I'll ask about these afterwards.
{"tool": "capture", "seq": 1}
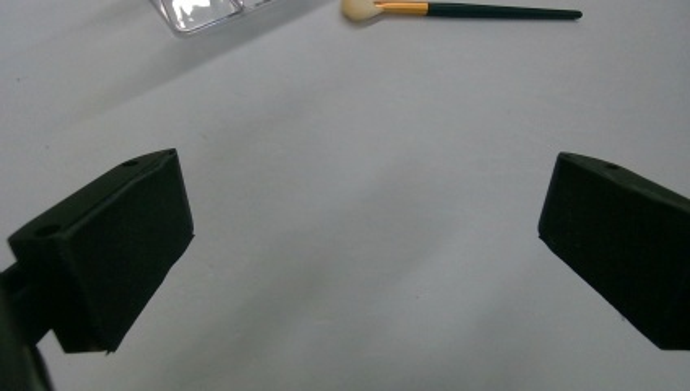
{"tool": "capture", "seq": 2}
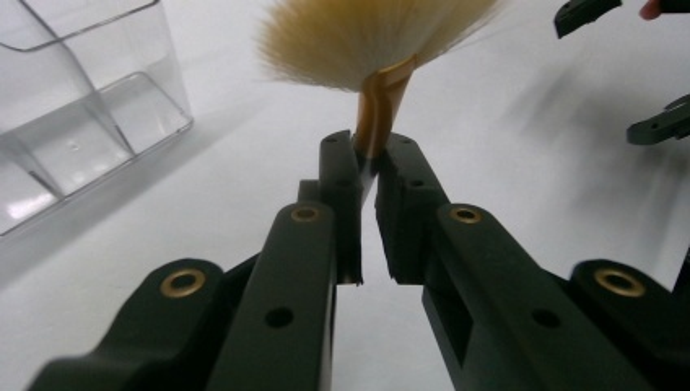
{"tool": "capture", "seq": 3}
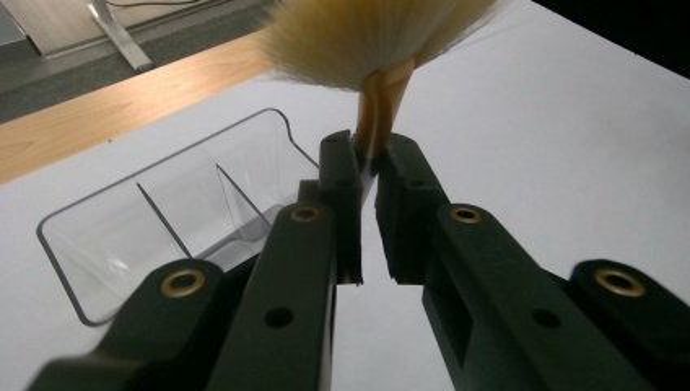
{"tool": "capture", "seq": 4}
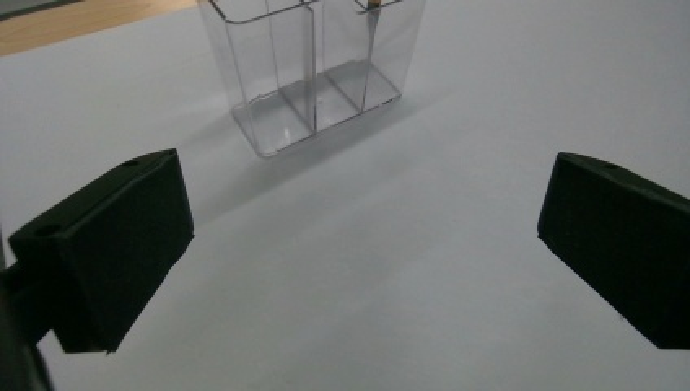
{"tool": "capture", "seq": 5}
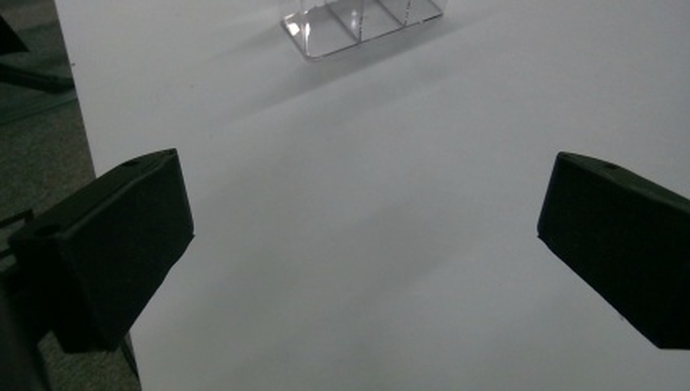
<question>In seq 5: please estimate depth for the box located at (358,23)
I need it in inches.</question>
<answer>Around 11.0 inches.</answer>
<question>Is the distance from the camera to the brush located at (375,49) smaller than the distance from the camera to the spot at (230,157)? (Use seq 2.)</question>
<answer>yes</answer>
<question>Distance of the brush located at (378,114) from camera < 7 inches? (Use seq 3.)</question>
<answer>yes</answer>
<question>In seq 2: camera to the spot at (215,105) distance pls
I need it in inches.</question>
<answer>Maybe 9.3 inches.</answer>
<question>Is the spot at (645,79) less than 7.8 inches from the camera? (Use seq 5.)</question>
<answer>no</answer>
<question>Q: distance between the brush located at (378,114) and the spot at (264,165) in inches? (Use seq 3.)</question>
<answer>That's roughly 6.1 inches.</answer>
